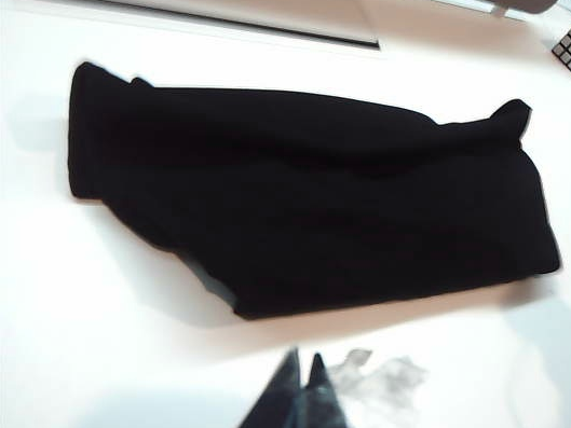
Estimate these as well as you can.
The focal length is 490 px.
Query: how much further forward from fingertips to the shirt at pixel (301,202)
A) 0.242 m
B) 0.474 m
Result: A
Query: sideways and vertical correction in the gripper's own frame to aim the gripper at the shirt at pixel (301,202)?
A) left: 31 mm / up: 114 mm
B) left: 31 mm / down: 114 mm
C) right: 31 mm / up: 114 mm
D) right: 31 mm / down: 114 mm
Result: B
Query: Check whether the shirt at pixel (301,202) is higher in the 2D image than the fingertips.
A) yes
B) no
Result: A
